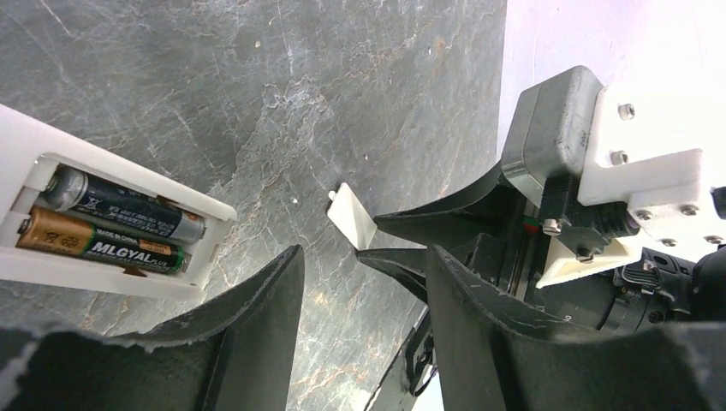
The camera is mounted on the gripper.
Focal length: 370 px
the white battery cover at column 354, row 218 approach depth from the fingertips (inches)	2.7
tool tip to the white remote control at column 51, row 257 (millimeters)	96
